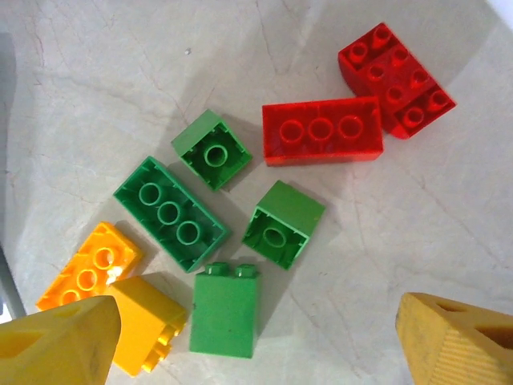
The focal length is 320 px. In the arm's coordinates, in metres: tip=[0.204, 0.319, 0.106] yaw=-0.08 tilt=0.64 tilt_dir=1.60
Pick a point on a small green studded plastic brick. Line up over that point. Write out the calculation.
Small green studded plastic brick: at (207, 146)
Going straight down, the gripper lands at: (270, 281)
Error right in the picture ≈ -0.034 m
Error up in the picture ≈ 0.077 m
Picture right, in the arm's axes = (cos(yaw), sin(yaw)) = (cos(-0.08), sin(-0.08)) = (0.997, -0.080)
Picture up, in the arm's axes = (-sin(yaw), cos(yaw)) = (0.080, 0.997)
Move = error right * picture right + error up * picture up = -0.034 * (0.997, -0.080) + 0.077 * (0.080, 0.997) = (-0.028, 0.079) m
New position = tip + move = (0.204, 0.319) + (-0.028, 0.079) = (0.176, 0.398) m
Length of the move = sqrt((-0.028)^2 + 0.079^2) = 0.084 m
Already lined up (within 0.02 m)? 0.084 >= 0.02, so no
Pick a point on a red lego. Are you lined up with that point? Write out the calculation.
Red lego: at (378, 67)
Going straight down, the gripper lands at: (270, 281)
Error right in the picture ≈ 0.063 m
Error up in the picture ≈ 0.116 m
Picture right, in the arm's axes = (cos(yaw), sin(yaw)) = (cos(-0.08), sin(-0.08)) = (0.997, -0.080)
Picture up, in the arm's axes = (-sin(yaw), cos(yaw)) = (0.080, 0.997)
Move = error right * picture right + error up * picture up = 0.063 * (0.997, -0.080) + 0.116 * (0.080, 0.997) = (0.072, 0.111) m
New position = tip + move = (0.204, 0.319) + (0.072, 0.111) = (0.276, 0.430) m
Length of the move = sqrt(0.072^2 + 0.111^2) = 0.132 m
Lined up (within 0.02 m)? 0.132 >= 0.02, so no
